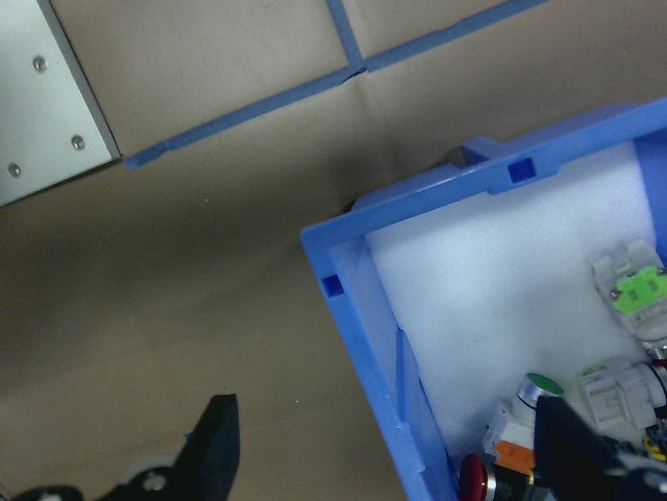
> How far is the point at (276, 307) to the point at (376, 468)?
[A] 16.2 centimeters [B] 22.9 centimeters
[A]
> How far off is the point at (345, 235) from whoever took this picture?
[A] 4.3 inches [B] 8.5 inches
[B]
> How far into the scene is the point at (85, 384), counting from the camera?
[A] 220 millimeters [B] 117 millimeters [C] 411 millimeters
[C]
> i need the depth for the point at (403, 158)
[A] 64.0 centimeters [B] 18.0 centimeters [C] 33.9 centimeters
[C]
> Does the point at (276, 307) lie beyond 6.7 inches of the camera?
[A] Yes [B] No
[A]
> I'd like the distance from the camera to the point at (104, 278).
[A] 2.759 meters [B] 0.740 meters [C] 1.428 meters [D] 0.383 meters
[D]
